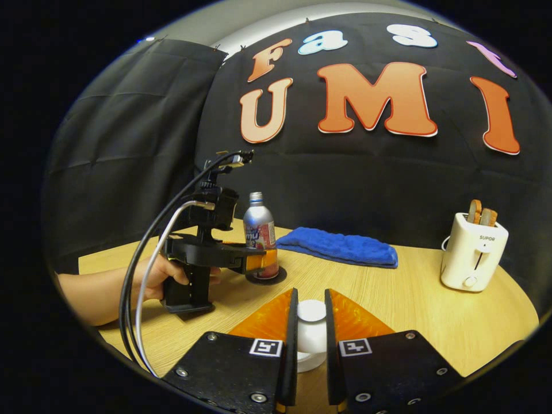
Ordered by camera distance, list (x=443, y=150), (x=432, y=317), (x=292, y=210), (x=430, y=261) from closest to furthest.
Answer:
1. (x=432, y=317)
2. (x=443, y=150)
3. (x=430, y=261)
4. (x=292, y=210)

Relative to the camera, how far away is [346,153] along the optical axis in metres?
0.493

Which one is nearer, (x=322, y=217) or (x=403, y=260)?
(x=403, y=260)

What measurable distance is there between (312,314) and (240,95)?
97.3 centimetres

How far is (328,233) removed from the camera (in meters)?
0.557

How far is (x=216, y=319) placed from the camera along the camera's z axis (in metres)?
0.232

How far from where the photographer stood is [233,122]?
789mm

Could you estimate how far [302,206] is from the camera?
637mm

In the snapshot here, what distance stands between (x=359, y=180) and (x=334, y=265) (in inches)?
11.26

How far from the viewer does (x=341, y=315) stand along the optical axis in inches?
3.69

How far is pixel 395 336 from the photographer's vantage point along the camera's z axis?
0.053 m

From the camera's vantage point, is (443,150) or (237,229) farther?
(237,229)

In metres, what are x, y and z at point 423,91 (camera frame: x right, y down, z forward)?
(0.371, -0.372, 0.273)

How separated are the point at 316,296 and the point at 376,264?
192mm

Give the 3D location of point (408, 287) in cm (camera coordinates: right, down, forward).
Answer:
(25.9, 18.8, 26.4)

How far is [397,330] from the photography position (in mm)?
164

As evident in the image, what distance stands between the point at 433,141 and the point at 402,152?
0.101 meters
